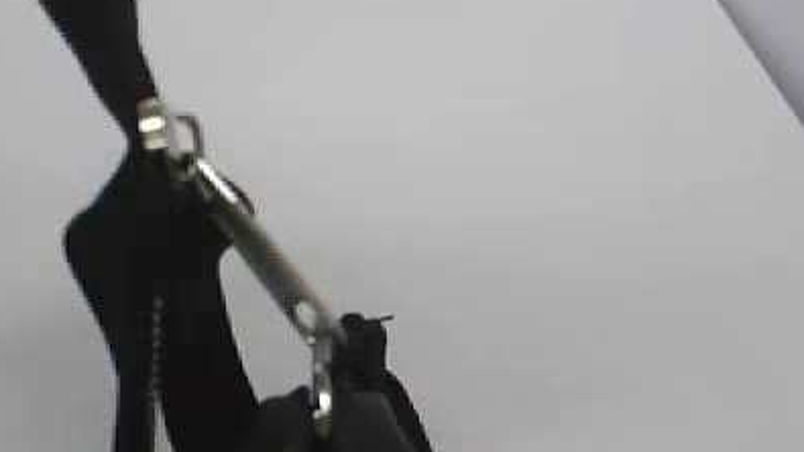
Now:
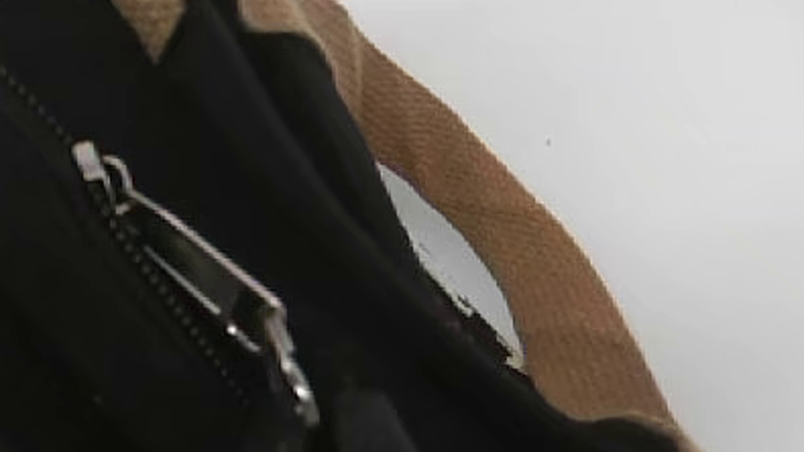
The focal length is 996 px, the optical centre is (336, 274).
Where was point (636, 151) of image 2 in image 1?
out of view
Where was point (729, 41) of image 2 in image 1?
out of view
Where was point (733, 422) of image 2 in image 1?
out of view
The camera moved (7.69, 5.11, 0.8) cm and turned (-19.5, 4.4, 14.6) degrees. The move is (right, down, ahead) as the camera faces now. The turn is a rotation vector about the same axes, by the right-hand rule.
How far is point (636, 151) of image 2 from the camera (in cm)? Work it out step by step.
Same point in image 1: out of view, so can't triangulate
Estimated depth ≈ 34.9 cm
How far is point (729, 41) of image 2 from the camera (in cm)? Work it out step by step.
Same point in image 1: out of view, so can't triangulate
Estimated depth ≈ 35.9 cm
